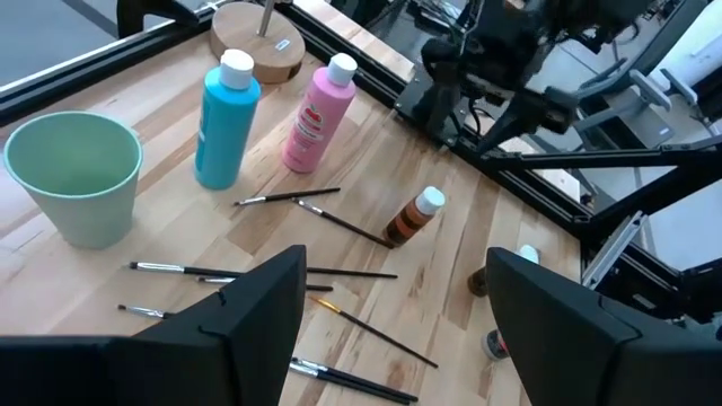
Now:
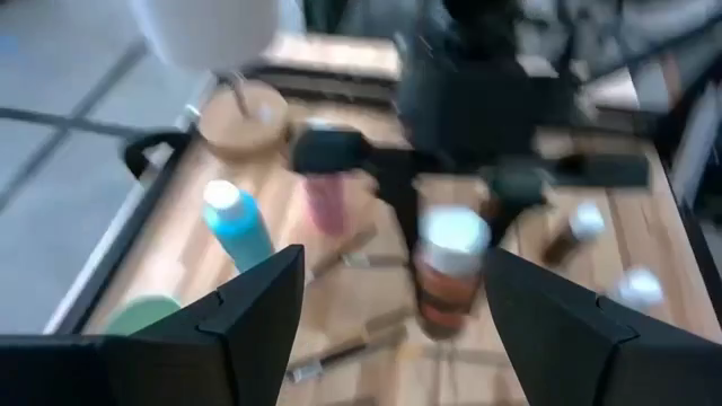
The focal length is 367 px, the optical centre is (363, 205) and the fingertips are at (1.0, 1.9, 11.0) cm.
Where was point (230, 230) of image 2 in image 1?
[225, 97]
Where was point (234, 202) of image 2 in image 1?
[247, 70]
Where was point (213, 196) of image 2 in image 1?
[228, 58]
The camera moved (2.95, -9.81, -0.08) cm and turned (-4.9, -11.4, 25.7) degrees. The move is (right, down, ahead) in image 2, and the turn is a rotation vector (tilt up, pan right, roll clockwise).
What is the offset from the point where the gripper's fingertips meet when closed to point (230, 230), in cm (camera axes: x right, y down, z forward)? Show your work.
Match in image 1: (225, 97)
Lens distortion: small
Without the rotation = (225, 97) rotated by (4.9, 11.4, -25.7) degrees = (262, 124)
Parallax in y = 124 - 230 = -106 px
Pixels from centre = 124 - 205 = -81 px
Depth = (focal length * move down - pixels from centre * move ahead) / parallax = (367 * (-9.81) - (-81) * (-0.08)) / (-106) = (-3600.27 - 6.48) / (-106) = -3606.75 / (-106) = 34.0 cm
Right of the camera = (x - centre x) * depth / focal length = (230 - 363) * 34.0 / 367 = -12.3 cm
Down from the camera = (y - centre y) * depth / focal length = (230 - 205) * 34.0 / 367 = 2.3 cm
Offset = (right, down, depth) - fingertips = (-12.3, 2.3, 34.0) - (1.0, 1.9, 11.0) = (-13.3, 0.4, 23.0) cm
Between the fingers? no
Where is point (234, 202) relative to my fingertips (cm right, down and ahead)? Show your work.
Match in image 1: (247, 70)
Lens distortion: small
Without the rotation = (247, 70) rotated by (4.9, 11.4, -25.7) degrees = (267, 90)
Parallax in y = 90 - 202 = -112 px
Pixels from centre = 90 - 205 = -115 px
Depth = (focal length * move down - pixels from centre * move ahead) / parallax = (367 * (-9.81) - (-115) * (-0.08)) / (-112) = (-3600.27 - 9.2) / (-112) = -3609.47 / (-112) = 32.2 cm
Right of the camera = (x - centre x) * depth / focal length = (234 - 363) * 32.2 / 367 = -11.3 cm
Down from the camera = (y - centre y) * depth / focal length = (202 - 205) * 32.2 / 367 = -0.3 cm
Offset = (right, down, depth) - fingertips = (-11.3, -0.3, 32.2) - (1.0, 1.9, 11.0) = (-12.3, -2.2, 21.2) cm
Between the fingers? no
